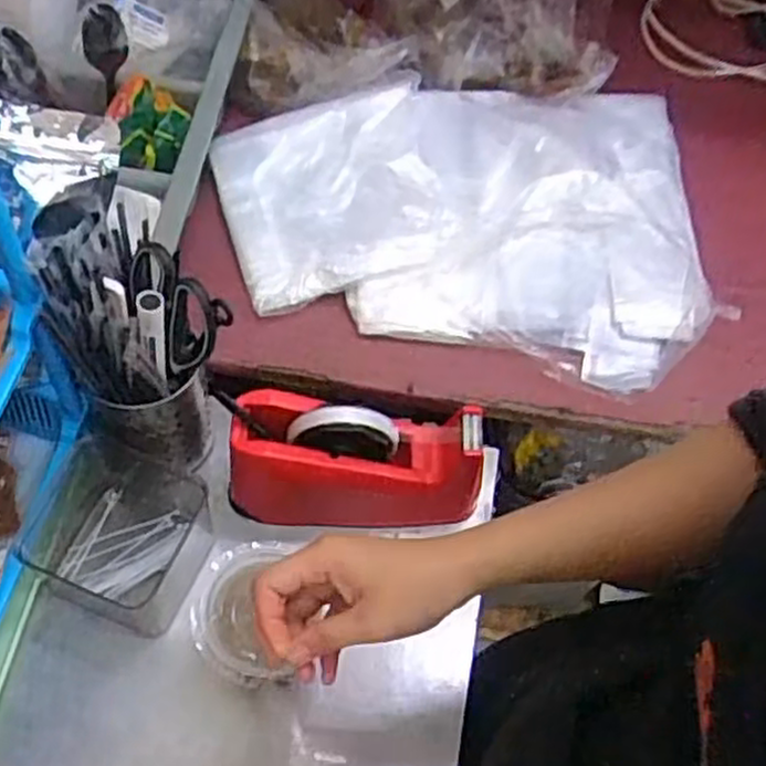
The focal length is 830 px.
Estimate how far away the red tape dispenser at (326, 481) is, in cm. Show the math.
Edge pixels: (230, 454), (482, 473)
True size: about 20.0 cm
Size in pixels = sqrt((482 - 230)^2 + (473 - 454)^2) = 253 px
Distance = focal length * true size / size in pixels = 830 * 20.0 / 253 = 65.6 cm
